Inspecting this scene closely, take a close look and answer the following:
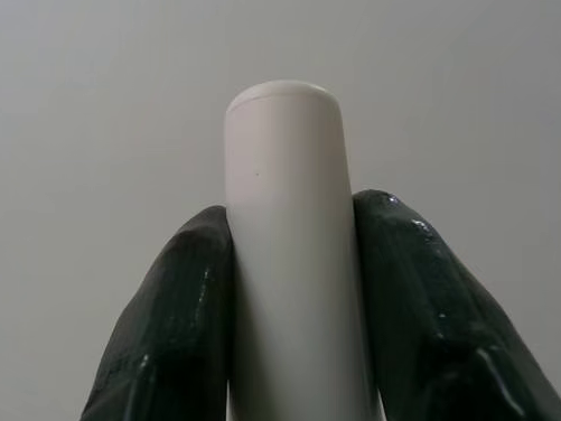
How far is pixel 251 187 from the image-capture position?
8.4 cm

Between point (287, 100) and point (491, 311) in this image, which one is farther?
point (287, 100)

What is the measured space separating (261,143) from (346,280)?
0.097 ft

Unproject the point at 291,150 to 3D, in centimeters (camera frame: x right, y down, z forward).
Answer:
(0.2, -1.1, 8.4)

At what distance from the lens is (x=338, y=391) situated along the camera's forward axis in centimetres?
7.4

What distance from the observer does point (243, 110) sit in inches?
3.56

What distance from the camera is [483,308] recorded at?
0.063 meters

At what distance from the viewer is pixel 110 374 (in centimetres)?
6.1

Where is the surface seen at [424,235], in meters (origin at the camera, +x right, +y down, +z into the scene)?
(0.023, 0.004, 0.074)

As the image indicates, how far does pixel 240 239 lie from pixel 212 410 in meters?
0.029

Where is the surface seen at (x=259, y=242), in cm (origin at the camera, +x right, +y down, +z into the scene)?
(-0.4, 0.6, 8.0)

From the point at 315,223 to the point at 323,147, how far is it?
0.016 meters

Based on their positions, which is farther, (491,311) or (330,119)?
(330,119)

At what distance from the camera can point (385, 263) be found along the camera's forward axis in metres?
0.072

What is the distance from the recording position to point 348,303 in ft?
0.260

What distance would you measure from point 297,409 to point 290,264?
0.074 feet

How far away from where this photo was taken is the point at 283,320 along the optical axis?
0.249ft

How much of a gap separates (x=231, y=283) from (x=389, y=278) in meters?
0.026

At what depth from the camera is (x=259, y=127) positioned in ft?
0.285
